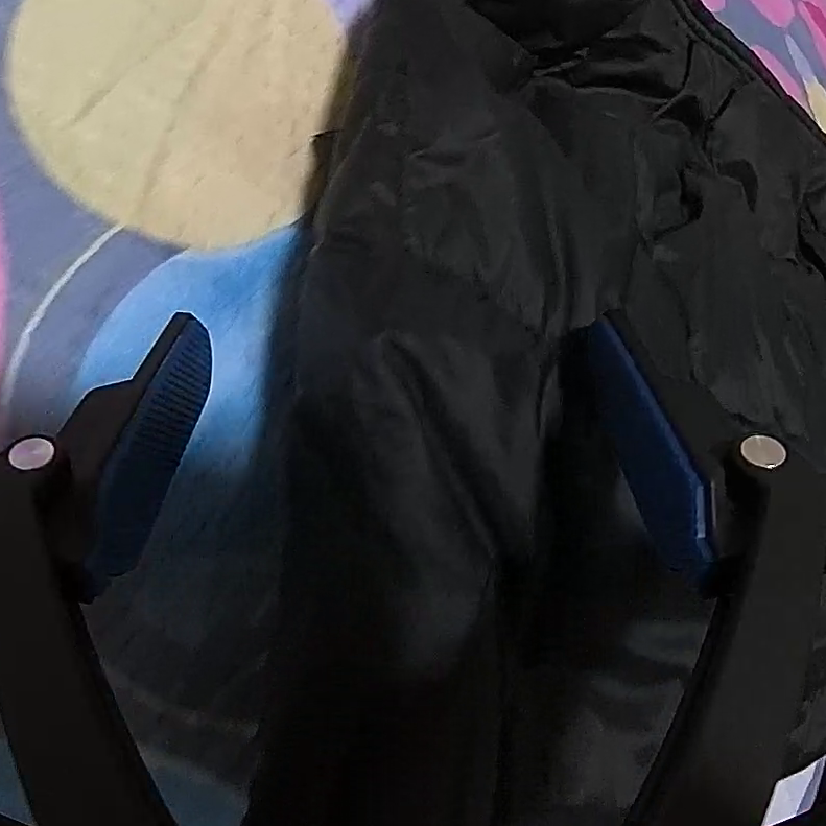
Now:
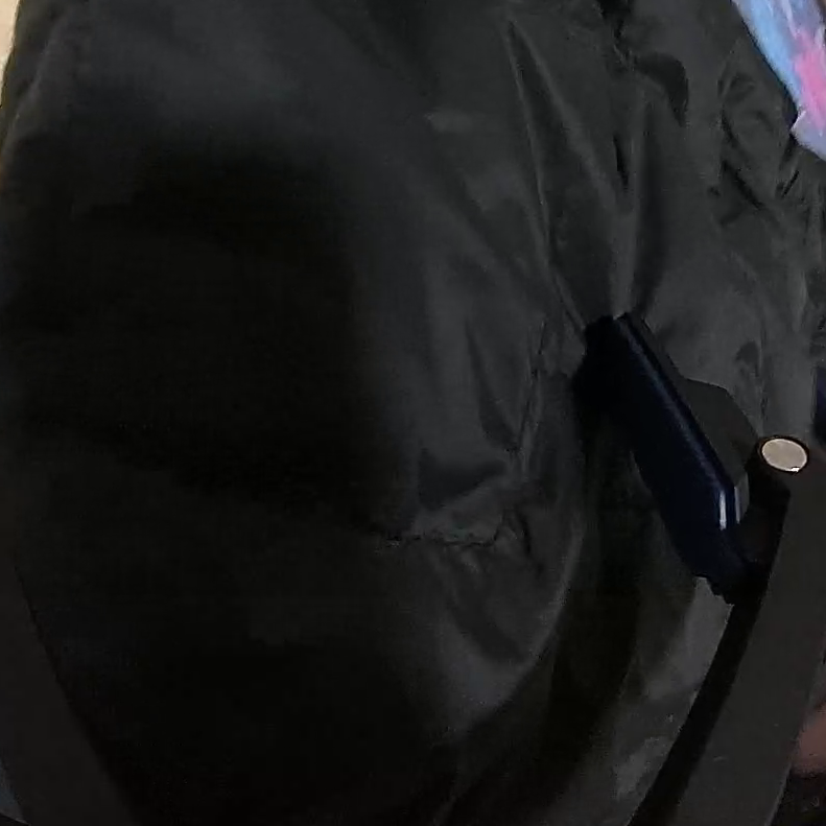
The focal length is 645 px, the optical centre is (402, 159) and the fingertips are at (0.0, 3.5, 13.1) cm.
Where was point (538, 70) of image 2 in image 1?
[638, 163]
